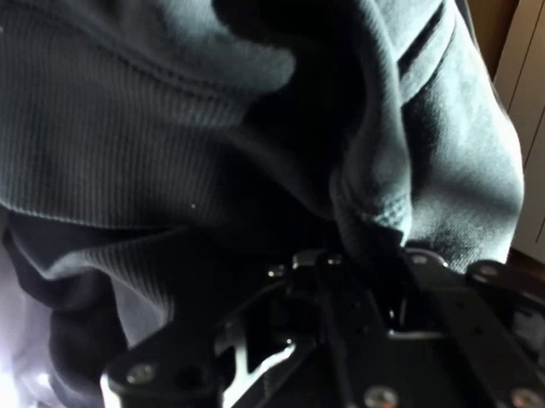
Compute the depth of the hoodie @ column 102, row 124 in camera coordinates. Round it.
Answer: 11 centimeters.
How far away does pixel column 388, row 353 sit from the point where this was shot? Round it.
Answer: 8 centimeters.
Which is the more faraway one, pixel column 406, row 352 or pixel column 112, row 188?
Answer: Pixel column 112, row 188.
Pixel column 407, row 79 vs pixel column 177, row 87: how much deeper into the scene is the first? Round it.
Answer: 2 centimeters.
